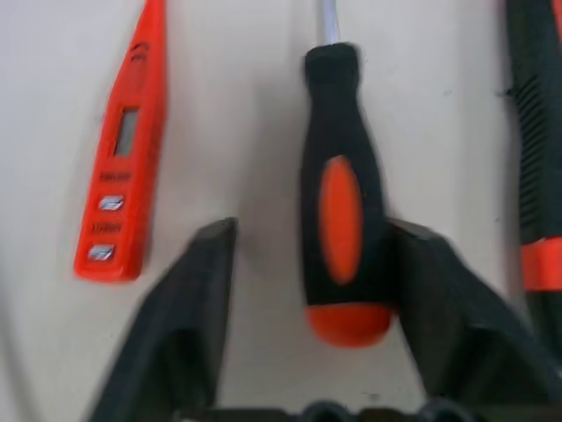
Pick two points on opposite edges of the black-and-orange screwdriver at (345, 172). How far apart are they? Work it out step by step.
True size ≈ 2.1 cm
Endpoints: (301, 174), (379, 172)
Size in the image = sqrt((379 - 301)^2 + (174 - 172)^2) = 78 px
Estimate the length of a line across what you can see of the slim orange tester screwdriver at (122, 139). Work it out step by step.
True size ≈ 1.9 cm
Endpoints: (100, 135), (160, 147)
Size in the image = sqrt((160 - 100)^2 + (147 - 135)^2) = 61 px
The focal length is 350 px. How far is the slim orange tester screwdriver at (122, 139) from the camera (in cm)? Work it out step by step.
Distance from the camera = focal length * true size / size in the image = 350 * 1.9 / 61 = 10.9 cm
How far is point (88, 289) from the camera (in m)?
0.10
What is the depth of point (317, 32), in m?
0.12
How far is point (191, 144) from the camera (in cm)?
11.4
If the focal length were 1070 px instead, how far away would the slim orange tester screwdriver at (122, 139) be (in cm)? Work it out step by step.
Distance from the camera = focal length * true size / size in the image = 1070 * 1.9 / 61 = 33.3 cm
